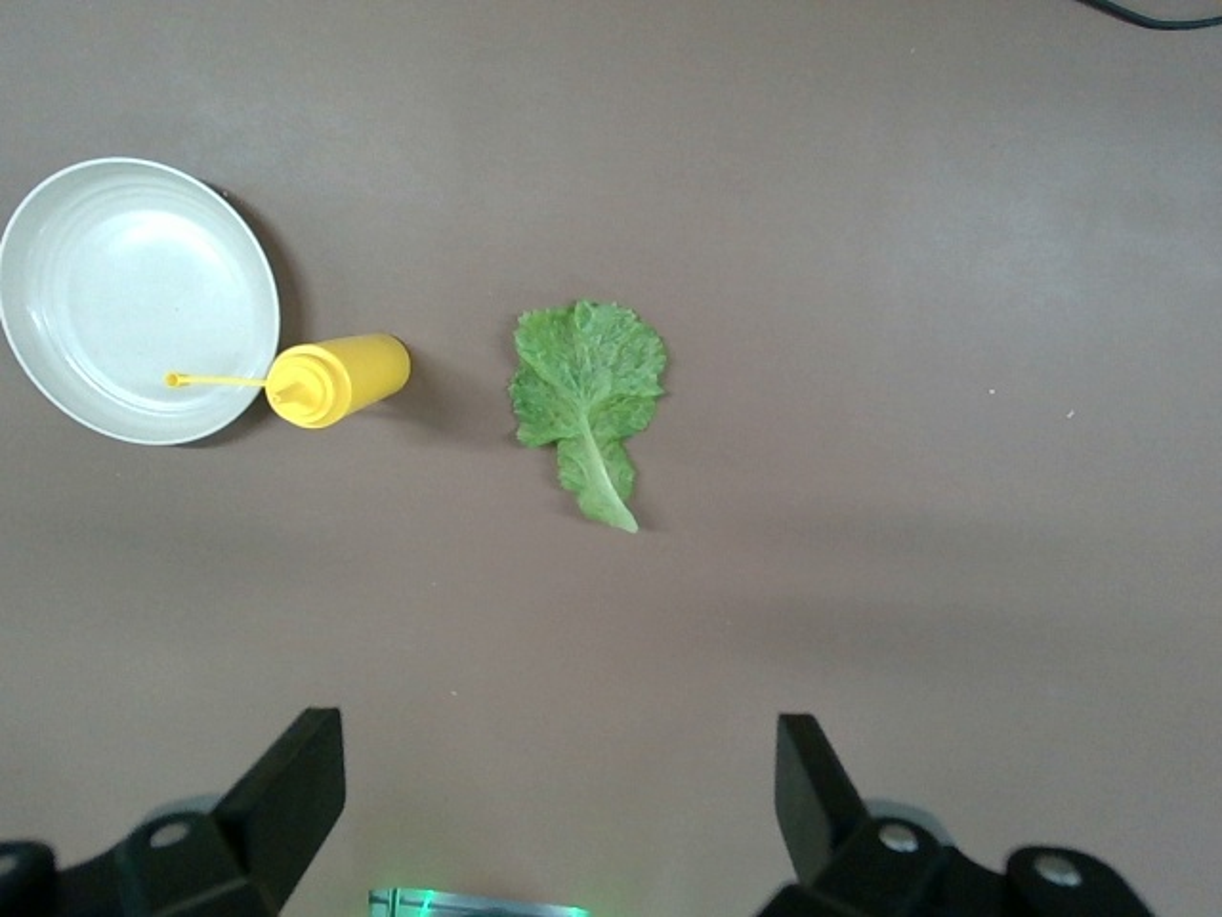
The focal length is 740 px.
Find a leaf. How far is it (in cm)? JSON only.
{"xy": [592, 362], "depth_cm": 53.7}
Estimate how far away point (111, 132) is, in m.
0.517
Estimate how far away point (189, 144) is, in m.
0.519
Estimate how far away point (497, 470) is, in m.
0.572
